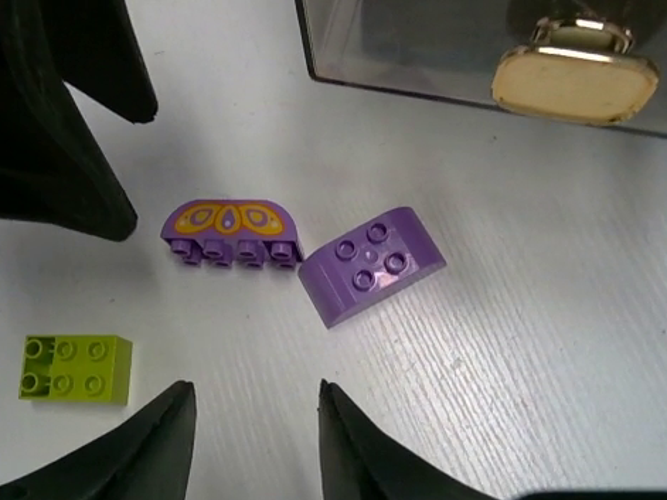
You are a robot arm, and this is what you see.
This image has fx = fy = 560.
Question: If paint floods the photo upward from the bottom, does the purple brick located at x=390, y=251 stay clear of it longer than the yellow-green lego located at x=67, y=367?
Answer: Yes.

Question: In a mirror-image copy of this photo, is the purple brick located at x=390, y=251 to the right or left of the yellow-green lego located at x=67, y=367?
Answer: Left.

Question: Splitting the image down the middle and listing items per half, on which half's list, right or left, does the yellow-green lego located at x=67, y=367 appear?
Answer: Left.

